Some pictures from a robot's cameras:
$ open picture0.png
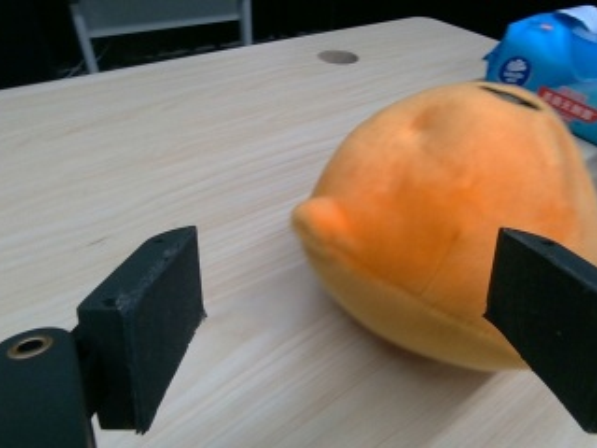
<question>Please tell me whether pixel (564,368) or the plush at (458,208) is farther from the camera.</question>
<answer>the plush at (458,208)</answer>
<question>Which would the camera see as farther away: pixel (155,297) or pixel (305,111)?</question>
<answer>pixel (305,111)</answer>
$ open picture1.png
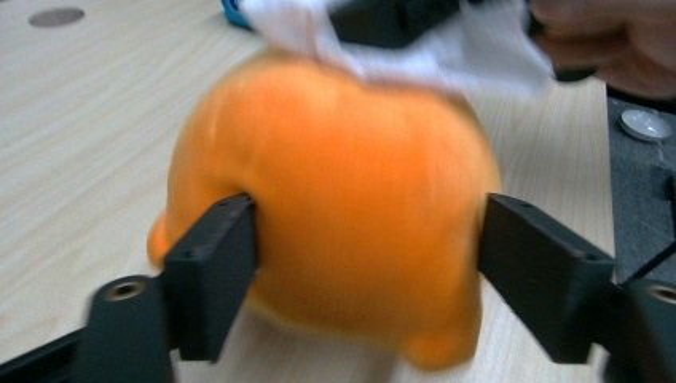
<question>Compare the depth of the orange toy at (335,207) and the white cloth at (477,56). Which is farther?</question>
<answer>the white cloth</answer>
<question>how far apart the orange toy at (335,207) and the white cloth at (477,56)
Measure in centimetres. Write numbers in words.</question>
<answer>eight centimetres</answer>
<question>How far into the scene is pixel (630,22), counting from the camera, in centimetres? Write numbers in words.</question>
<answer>fourteen centimetres</answer>
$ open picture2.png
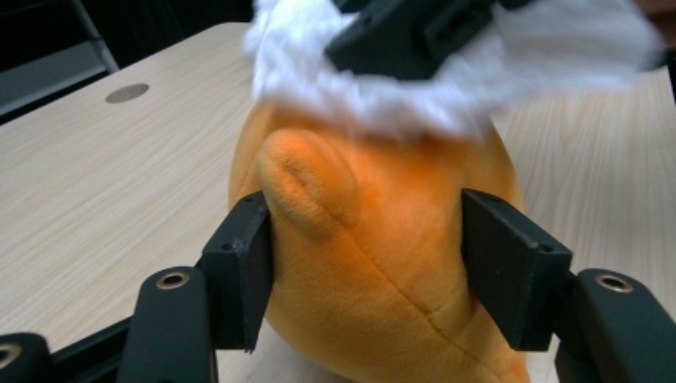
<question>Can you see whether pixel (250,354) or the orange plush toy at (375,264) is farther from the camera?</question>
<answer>pixel (250,354)</answer>
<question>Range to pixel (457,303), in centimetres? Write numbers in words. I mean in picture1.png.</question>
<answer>nine centimetres</answer>
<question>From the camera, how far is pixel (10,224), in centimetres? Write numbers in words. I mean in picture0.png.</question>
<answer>twenty-five centimetres</answer>
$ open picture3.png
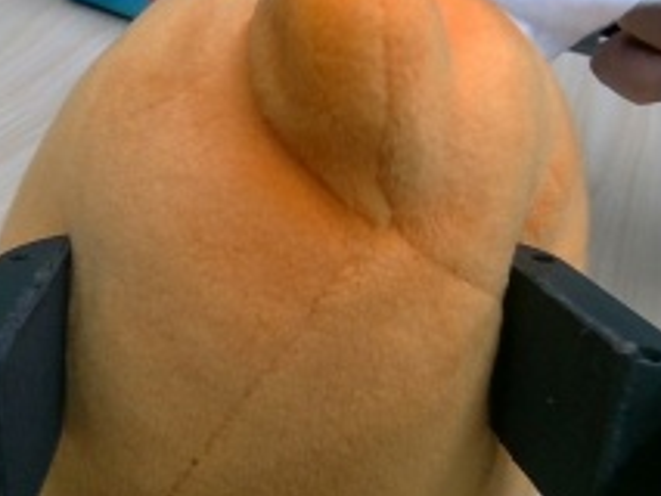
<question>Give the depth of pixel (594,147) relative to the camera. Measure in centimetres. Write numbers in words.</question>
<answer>thirty-four centimetres</answer>
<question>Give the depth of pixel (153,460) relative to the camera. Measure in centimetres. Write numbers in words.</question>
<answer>eight centimetres</answer>
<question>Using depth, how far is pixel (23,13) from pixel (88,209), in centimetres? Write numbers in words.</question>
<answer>thirty-two centimetres</answer>
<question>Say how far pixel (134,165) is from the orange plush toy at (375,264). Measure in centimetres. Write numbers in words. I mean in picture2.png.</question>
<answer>twenty-eight centimetres</answer>
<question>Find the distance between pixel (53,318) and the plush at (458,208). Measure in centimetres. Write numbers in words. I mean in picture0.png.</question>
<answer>twenty centimetres</answer>
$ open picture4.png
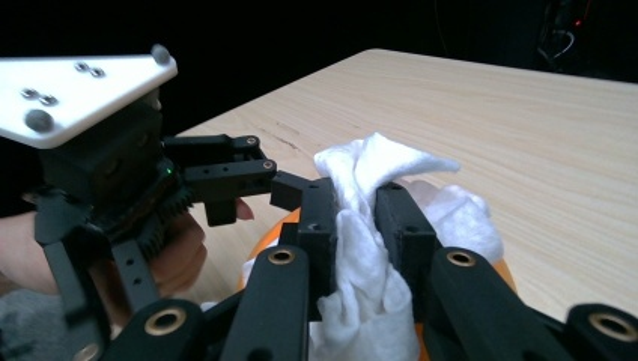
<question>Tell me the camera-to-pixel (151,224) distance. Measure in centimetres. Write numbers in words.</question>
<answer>fifteen centimetres</answer>
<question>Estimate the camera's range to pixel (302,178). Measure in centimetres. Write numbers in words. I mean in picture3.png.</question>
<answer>eight centimetres</answer>
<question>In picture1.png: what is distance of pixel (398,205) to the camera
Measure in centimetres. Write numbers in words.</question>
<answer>eight centimetres</answer>
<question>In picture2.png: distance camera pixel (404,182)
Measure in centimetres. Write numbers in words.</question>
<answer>eight centimetres</answer>
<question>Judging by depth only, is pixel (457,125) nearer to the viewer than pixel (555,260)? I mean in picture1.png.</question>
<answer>no</answer>
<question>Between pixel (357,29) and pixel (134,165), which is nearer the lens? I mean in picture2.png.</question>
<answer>pixel (357,29)</answer>
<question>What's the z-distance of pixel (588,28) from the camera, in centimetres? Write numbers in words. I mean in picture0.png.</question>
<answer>thirty-six centimetres</answer>
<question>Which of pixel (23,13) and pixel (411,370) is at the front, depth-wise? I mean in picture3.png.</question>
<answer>pixel (411,370)</answer>
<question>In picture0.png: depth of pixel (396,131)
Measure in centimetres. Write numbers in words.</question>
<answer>seventeen centimetres</answer>
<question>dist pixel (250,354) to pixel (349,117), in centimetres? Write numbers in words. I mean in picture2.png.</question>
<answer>thirteen centimetres</answer>
